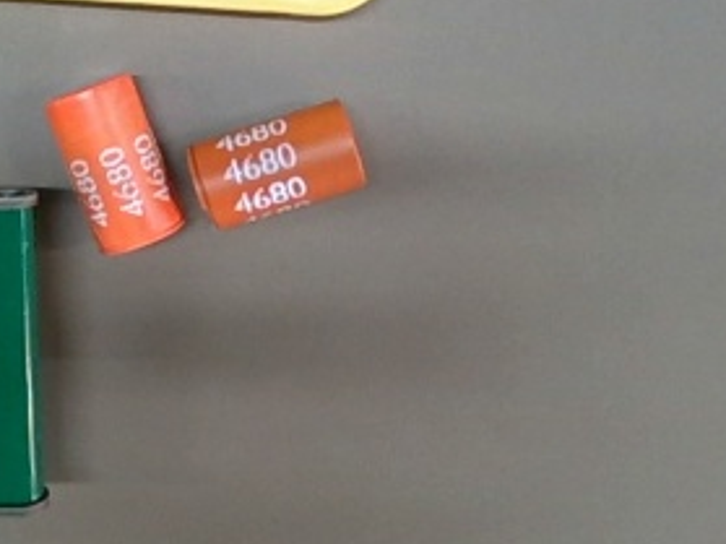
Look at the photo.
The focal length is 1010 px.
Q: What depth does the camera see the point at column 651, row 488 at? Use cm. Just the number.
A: 59.8
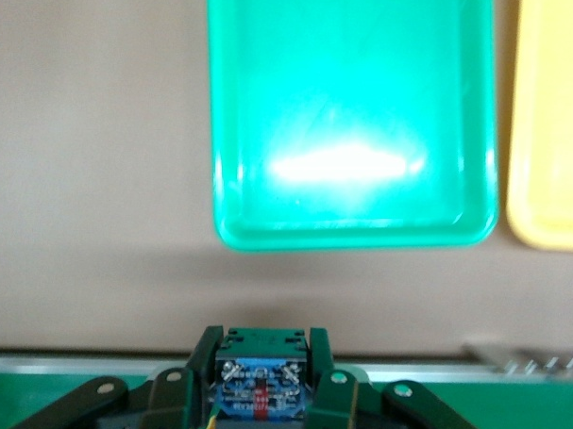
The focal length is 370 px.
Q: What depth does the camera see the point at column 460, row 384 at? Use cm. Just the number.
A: 27.6
